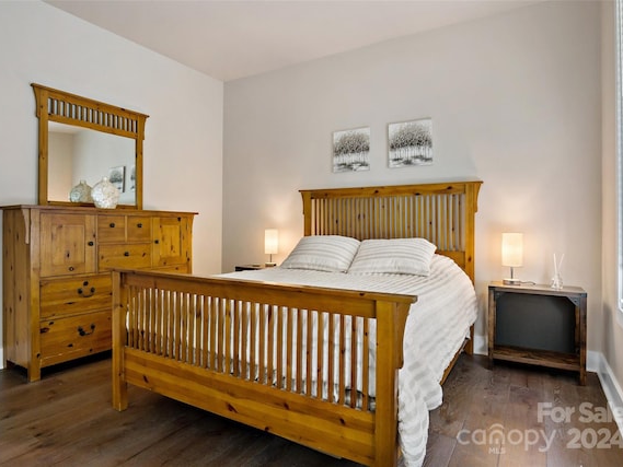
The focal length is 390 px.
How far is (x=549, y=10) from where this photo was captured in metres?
3.13

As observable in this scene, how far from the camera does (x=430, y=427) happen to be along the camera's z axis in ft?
6.70

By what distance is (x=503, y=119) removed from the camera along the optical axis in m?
3.30

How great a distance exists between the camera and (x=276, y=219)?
4.49 m

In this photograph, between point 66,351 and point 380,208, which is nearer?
point 66,351

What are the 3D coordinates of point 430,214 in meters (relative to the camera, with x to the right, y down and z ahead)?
(1.06, -0.17, 3.55)

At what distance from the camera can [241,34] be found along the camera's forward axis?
12.0 ft

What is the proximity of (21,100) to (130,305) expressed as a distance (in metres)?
2.00

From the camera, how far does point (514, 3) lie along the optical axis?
3.18 metres

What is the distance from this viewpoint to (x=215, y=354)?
1.88m

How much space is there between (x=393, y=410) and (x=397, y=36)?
11.3 feet

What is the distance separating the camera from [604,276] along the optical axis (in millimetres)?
2853

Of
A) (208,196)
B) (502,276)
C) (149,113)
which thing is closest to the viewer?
(502,276)

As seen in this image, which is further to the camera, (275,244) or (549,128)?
(275,244)

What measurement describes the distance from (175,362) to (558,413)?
2.12 m

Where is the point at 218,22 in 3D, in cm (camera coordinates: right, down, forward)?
(-82, -186, 344)

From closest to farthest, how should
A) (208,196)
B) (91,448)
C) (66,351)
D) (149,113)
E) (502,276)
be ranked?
(91,448) → (66,351) → (502,276) → (149,113) → (208,196)

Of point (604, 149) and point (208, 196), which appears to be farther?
point (208, 196)

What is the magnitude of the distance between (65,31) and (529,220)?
162 inches

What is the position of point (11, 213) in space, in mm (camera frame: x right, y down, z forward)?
(-2157, -141, 2766)

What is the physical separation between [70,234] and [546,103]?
3772 millimetres

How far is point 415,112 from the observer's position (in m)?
3.67

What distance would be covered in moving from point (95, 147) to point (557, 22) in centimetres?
393
